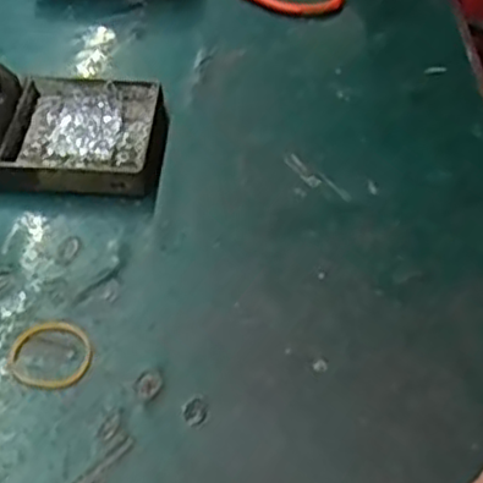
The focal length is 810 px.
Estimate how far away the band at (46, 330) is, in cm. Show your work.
Opposite edges: (8, 355), (92, 355)
Actual span: about 3.5 cm
Apparent span = 92 - 8 = 84 px
Depth = focal length * actual span / apparent span = 810 * 3.5 / 84 = 33.8 cm
